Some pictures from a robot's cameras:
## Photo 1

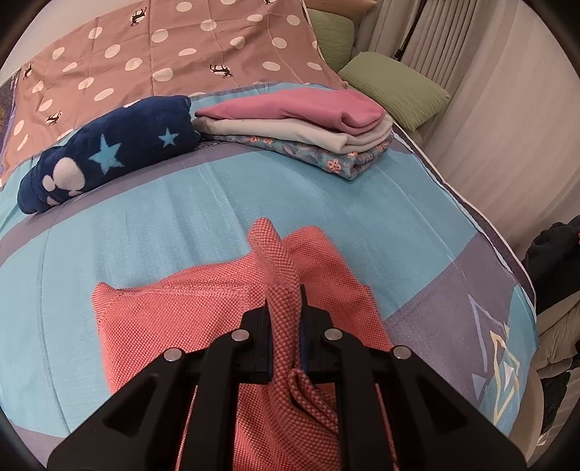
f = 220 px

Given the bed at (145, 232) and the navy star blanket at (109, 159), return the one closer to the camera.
The bed.
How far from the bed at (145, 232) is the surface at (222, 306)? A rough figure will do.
4 in.
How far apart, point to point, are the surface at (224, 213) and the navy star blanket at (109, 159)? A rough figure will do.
8 in.
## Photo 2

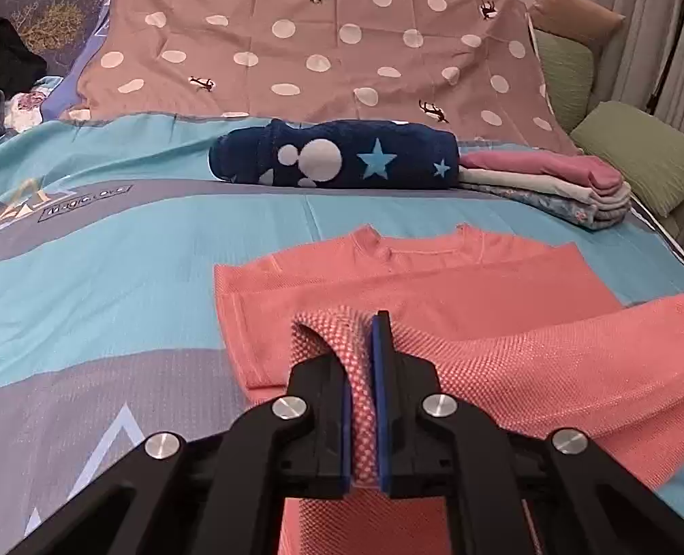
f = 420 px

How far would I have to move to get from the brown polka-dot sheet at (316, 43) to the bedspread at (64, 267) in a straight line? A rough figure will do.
38 in.
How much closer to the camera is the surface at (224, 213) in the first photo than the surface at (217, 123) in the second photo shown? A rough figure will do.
22 in.
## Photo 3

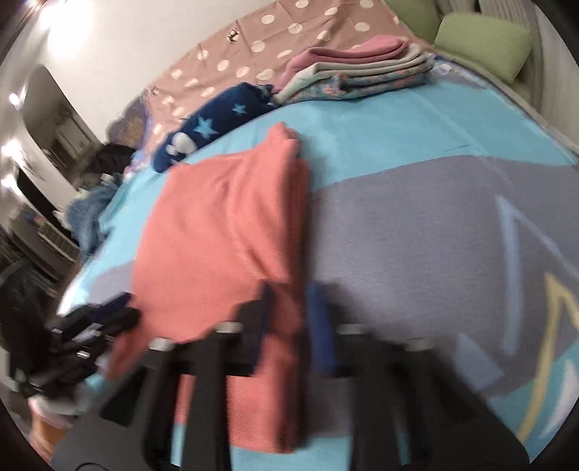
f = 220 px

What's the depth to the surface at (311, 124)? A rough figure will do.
10 in.
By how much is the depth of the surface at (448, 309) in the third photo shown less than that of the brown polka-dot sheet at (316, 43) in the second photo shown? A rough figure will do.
38 in.
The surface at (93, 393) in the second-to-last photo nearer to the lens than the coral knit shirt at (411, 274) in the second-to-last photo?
Yep.
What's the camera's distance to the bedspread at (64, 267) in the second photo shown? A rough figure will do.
16 in.
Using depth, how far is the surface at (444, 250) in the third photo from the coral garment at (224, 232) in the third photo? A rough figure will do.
6 in.
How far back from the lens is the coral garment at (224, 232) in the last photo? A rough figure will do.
6 in.
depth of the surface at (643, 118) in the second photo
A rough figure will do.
42 in.
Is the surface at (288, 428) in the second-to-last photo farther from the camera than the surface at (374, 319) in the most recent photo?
Nope.
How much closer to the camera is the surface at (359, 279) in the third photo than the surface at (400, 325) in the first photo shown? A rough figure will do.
2 in.
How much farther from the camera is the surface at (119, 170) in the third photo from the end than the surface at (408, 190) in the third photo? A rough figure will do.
4 in.
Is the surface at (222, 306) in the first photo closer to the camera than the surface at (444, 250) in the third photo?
Nope.
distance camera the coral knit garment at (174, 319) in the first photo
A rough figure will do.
5 in.
